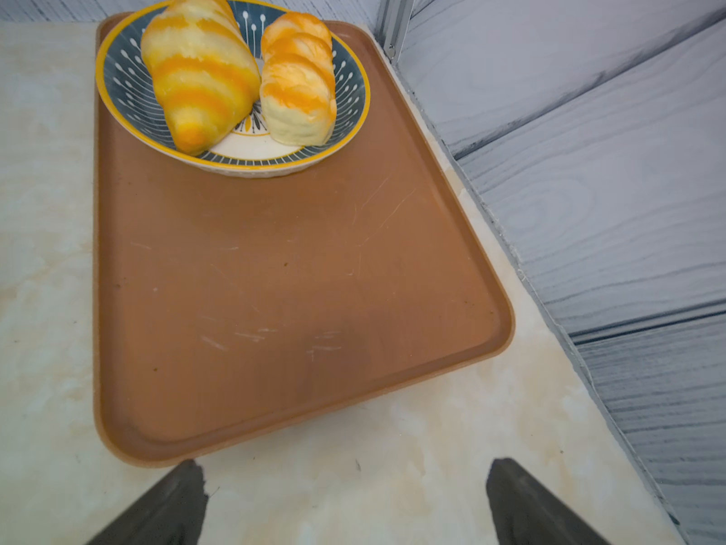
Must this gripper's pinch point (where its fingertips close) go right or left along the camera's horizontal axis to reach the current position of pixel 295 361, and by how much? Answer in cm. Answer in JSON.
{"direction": "left", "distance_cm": 4.2}

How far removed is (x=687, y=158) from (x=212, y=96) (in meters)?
0.35

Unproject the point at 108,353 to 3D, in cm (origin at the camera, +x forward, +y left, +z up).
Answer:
(16.0, 14.1, -4.1)

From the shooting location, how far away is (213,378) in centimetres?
16.3

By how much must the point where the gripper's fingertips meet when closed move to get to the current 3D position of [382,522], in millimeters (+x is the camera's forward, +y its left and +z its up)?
(69, -10, -71)

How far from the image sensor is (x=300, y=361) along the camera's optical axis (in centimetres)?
18.0

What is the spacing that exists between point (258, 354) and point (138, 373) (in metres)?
0.06

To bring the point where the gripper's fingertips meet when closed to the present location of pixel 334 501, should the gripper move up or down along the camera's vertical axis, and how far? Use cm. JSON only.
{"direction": "down", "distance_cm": 6.1}

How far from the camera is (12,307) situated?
166 mm

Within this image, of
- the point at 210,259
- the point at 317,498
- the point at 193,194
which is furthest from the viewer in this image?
the point at 193,194

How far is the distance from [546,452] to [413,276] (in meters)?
0.14

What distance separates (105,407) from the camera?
0.15 meters

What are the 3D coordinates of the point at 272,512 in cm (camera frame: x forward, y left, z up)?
(15.1, 4.7, -11.6)

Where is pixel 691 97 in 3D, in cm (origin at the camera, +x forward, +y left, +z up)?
(23.4, -23.4, 11.6)

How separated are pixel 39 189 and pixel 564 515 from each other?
31.8 centimetres

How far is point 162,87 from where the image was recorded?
0.666 feet

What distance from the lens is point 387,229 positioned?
0.24 m

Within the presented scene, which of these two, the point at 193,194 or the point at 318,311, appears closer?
the point at 318,311

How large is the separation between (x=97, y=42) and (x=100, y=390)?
293 mm

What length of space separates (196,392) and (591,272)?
0.34 m

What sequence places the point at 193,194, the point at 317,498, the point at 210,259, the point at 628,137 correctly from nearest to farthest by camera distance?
the point at 317,498 → the point at 210,259 → the point at 193,194 → the point at 628,137

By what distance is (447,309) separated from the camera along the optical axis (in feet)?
0.72

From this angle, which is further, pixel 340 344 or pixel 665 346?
pixel 665 346

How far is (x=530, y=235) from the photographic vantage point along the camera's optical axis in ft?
1.11

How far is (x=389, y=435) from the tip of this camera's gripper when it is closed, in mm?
98

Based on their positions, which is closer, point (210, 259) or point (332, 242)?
point (210, 259)

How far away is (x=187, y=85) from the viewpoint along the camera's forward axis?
200 millimetres
